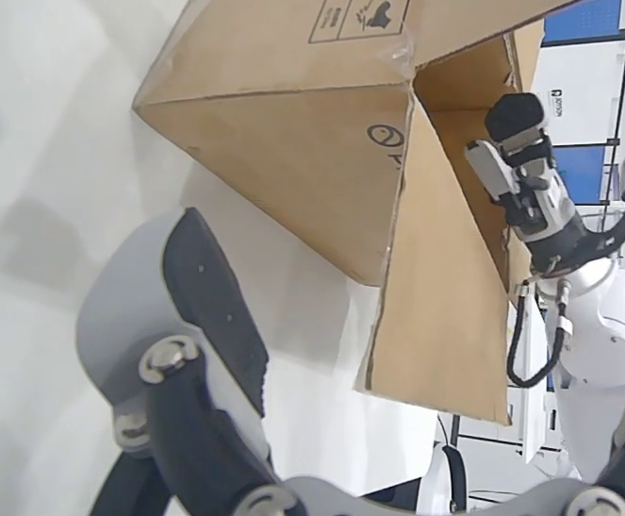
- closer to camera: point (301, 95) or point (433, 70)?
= point (301, 95)
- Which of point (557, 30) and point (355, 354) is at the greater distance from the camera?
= point (557, 30)
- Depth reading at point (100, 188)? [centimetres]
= 25.7
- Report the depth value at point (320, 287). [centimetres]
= 42.9
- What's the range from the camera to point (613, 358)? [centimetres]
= 35.1
